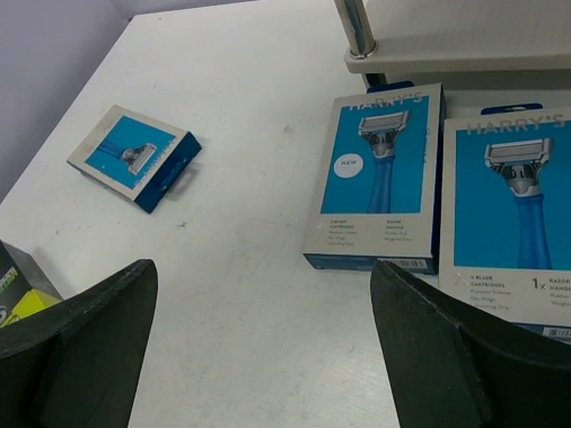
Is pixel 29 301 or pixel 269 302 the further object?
pixel 29 301

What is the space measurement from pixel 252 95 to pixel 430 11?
0.245 meters

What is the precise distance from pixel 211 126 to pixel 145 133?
3.62 inches

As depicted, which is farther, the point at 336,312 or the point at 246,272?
the point at 246,272

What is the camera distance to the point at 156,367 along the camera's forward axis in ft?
1.444

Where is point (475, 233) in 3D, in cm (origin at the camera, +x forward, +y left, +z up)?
(35.1, -14.7, -1.5)

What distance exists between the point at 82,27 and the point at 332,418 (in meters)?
0.827

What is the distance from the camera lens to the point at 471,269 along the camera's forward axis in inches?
13.32

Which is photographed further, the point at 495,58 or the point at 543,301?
the point at 495,58

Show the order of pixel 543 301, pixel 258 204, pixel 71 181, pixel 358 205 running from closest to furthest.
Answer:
1. pixel 543 301
2. pixel 358 205
3. pixel 258 204
4. pixel 71 181

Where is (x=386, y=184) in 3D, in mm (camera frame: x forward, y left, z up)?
(404, -90, 27)

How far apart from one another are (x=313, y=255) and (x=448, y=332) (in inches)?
12.40

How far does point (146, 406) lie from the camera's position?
422mm

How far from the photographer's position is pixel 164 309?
0.474 m

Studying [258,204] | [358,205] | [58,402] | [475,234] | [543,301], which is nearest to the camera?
[58,402]

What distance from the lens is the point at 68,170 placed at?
68.4 centimetres

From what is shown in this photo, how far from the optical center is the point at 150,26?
824 mm

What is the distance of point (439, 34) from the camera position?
43.6 cm

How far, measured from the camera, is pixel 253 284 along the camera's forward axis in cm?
44.7

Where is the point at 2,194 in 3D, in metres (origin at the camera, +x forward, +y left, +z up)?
(0.758, 0.501, 0.035)

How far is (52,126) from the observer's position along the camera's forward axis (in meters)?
0.814

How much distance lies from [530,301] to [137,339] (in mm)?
283
